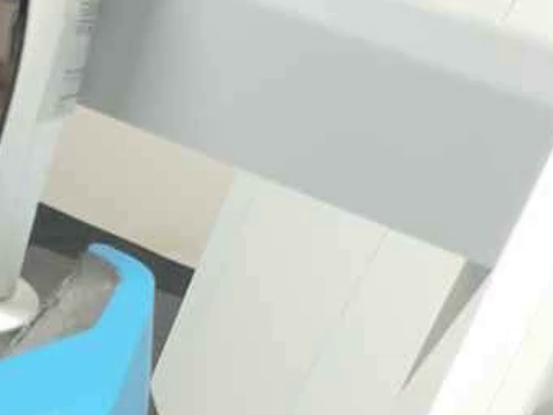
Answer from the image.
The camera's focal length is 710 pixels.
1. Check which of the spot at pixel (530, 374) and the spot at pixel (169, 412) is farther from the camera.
Comparing the spot at pixel (530, 374) with the spot at pixel (169, 412), the object at greater depth is the spot at pixel (169, 412).
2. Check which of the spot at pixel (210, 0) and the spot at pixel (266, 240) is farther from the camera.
Comparing the spot at pixel (210, 0) with the spot at pixel (266, 240), the object at greater depth is the spot at pixel (266, 240).
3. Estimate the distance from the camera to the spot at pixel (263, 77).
Measured from the camera, the spot at pixel (263, 77) is 169mm away.
